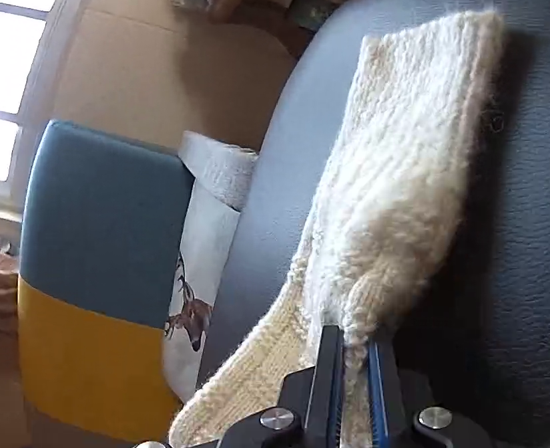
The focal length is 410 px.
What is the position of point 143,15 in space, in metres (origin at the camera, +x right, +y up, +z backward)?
(-0.389, 0.569, -1.003)

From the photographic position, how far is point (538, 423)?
0.081 meters

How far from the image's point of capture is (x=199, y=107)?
3.663 feet

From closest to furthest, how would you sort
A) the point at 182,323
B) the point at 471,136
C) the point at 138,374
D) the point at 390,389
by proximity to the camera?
1. the point at 390,389
2. the point at 471,136
3. the point at 182,323
4. the point at 138,374

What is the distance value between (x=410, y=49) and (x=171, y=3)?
3.494 ft

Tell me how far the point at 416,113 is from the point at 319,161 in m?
0.095

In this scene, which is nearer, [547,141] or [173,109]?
[547,141]

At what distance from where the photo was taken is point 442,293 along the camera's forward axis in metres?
0.127

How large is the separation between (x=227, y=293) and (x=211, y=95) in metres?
0.876

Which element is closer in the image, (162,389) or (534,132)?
(534,132)

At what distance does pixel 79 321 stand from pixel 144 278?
21.6cm

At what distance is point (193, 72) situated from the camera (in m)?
1.083

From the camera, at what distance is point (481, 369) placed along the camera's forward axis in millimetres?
104

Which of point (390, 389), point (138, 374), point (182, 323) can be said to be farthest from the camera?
point (138, 374)

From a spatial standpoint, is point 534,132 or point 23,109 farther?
point 23,109

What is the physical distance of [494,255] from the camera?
10.9 centimetres

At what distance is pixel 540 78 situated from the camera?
10.2 centimetres

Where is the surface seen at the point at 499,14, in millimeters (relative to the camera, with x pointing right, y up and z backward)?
(79, 79, -121)

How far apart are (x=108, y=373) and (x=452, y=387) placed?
1.013m

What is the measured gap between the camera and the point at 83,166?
84.4cm

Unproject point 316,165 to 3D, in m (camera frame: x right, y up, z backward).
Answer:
(0.024, 0.034, -0.238)

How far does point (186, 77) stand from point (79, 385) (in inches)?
34.29

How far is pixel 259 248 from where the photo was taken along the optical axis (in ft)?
0.976
